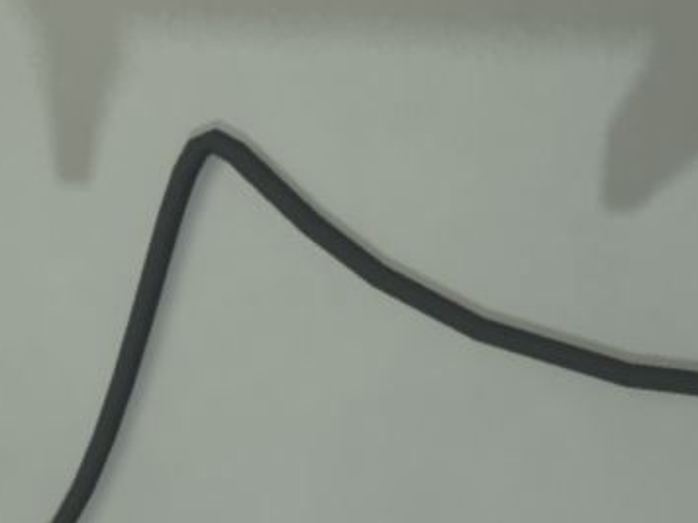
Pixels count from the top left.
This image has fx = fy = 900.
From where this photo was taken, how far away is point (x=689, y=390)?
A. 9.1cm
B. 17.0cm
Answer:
B
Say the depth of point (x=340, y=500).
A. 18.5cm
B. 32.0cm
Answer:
A
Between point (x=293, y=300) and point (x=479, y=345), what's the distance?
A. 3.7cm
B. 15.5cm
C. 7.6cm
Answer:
A
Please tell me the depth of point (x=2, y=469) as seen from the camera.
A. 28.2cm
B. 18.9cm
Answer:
B
